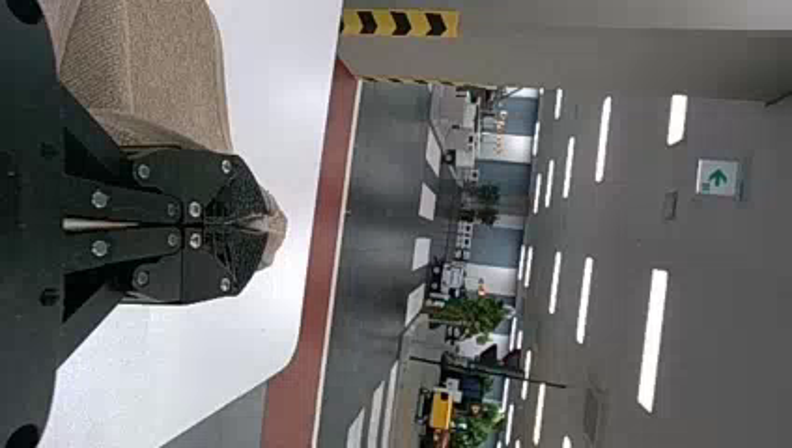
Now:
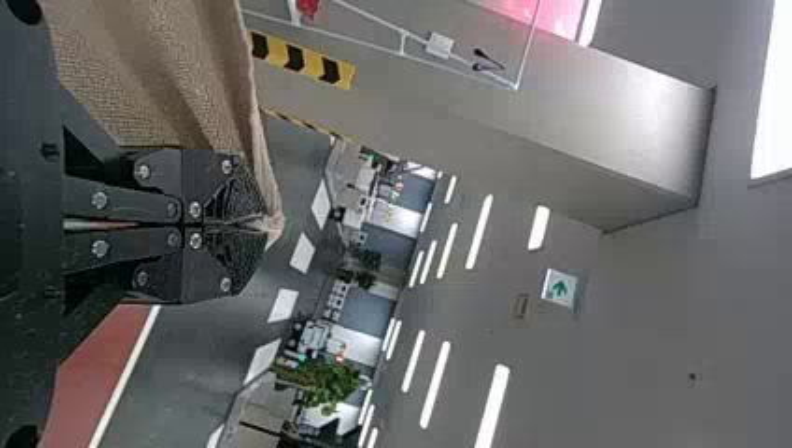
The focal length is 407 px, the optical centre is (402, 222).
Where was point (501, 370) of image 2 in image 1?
[658, 274]
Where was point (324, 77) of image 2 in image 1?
[431, 32]
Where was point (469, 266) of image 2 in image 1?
[598, 177]
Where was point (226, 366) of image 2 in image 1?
[389, 313]
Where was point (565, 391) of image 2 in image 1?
[741, 282]
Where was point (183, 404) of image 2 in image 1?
[368, 346]
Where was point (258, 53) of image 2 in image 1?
[368, 29]
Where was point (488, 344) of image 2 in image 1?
[638, 251]
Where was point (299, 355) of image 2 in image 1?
[444, 295]
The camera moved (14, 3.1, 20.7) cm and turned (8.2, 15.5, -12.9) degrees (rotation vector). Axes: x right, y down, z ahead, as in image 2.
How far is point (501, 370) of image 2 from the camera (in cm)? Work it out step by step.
In image 1: (658, 274)
Lens distortion: small
With the camera's turn undone = (658, 274) rotated by (-8.2, -15.5, 12.9) degrees = (509, 365)
Parallax in x = 509 − 501 = 8 px, too small to triangulate
Depth ≈ 374.1 cm
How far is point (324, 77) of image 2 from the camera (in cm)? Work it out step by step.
In image 1: (431, 32)
Lens distortion: small
With the camera's turn undone = (431, 32) rotated by (-8.2, -15.5, 12.9) degrees = (356, 97)
Parallax in x = 356 − 324 = 32 px
Pixels from centre = 356 − 402 = -46 px
Depth = (focal length × move right − pixels from centre × move ahead) / parallax = (407 × 14 − (-46) × 20.7) / 32 = (5698 − (-952.2)) / 32 = 6650.2 / 32 = 207.8 cm
